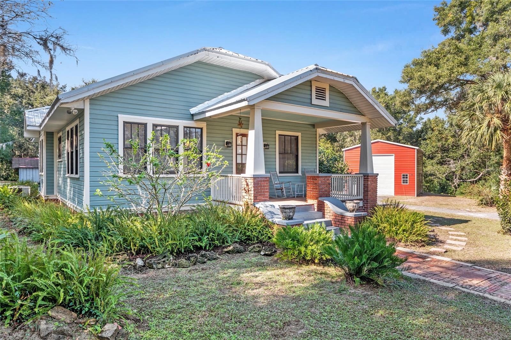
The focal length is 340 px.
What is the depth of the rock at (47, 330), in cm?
360.0
